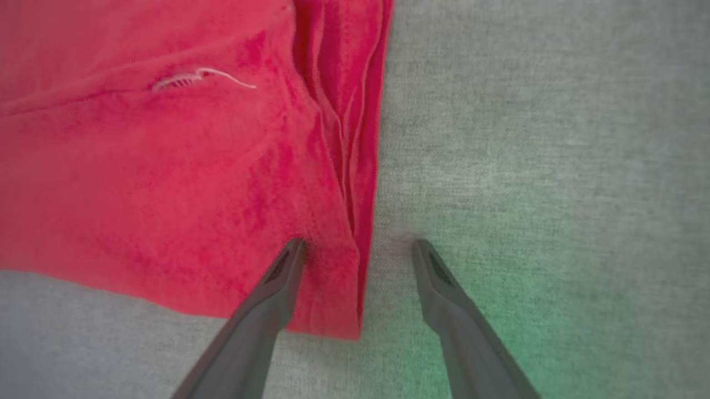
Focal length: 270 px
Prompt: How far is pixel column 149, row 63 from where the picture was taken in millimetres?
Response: 109 mm

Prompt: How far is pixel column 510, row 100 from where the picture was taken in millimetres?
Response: 89 mm

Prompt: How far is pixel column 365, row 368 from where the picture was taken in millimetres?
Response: 96 mm

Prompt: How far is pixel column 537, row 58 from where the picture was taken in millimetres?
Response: 88 mm

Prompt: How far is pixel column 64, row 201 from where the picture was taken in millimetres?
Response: 121 mm

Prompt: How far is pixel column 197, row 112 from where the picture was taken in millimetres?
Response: 110 mm

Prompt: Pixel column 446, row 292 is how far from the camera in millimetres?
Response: 75 mm

